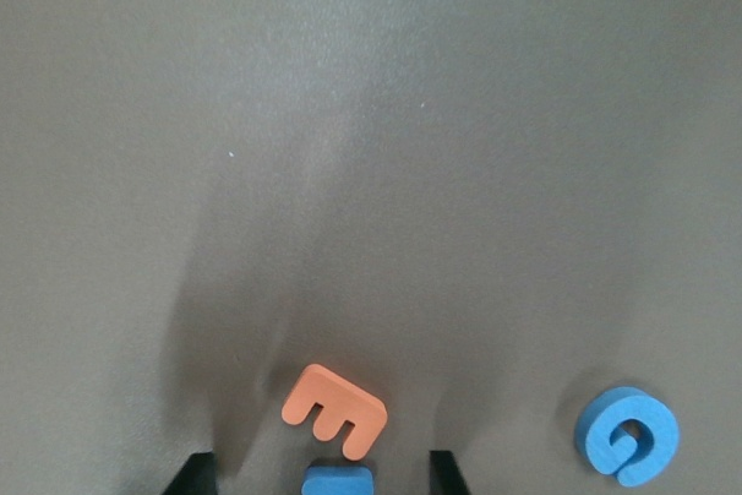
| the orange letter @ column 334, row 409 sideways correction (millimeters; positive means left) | -5 |
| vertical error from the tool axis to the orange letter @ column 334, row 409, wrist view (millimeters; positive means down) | -25 |
